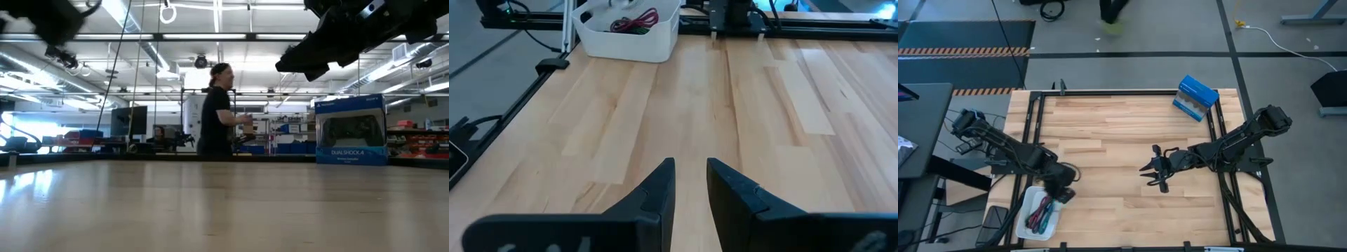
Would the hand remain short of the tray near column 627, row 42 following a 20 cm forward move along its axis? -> yes
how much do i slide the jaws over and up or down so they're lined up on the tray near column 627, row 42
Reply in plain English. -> The alignment correction needed for the tray near column 627, row 42 in the tool frame is 9.4 cm left and 5.7 cm up.
